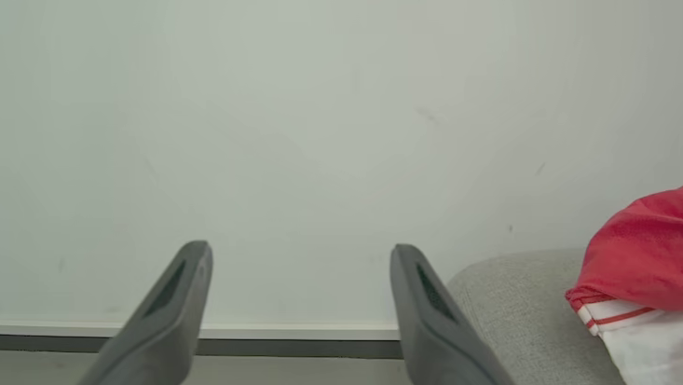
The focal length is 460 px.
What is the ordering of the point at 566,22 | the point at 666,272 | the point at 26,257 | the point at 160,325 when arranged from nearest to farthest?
the point at 160,325
the point at 666,272
the point at 566,22
the point at 26,257

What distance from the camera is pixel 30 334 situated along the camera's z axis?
80.1 centimetres

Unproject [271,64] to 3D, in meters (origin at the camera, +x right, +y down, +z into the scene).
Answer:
(-0.098, -0.176, 0.636)

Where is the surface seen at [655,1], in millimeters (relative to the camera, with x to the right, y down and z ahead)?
(387, -236, 595)

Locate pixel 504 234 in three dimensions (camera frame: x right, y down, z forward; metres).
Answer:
(0.249, 0.065, 0.716)

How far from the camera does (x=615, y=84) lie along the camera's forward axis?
0.633 metres

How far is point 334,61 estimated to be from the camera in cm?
63.3

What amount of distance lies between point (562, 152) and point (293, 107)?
0.385m

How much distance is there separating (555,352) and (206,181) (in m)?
0.536

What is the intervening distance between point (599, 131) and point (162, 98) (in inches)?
24.35

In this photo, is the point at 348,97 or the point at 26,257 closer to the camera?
the point at 348,97

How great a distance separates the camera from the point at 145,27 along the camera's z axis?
2.045ft

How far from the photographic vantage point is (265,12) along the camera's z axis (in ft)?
2.013

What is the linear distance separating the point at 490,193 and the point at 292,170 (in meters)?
0.298

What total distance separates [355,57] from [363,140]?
0.375ft

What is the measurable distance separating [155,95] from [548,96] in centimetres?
54.9

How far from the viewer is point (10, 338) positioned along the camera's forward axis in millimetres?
809

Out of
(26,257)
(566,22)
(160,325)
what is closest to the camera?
(160,325)

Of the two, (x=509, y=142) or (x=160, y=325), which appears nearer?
(x=160, y=325)

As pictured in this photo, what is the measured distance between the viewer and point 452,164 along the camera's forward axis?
2.228ft

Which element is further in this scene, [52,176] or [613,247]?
[52,176]

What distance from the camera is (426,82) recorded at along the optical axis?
639mm

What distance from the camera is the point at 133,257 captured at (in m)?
0.751
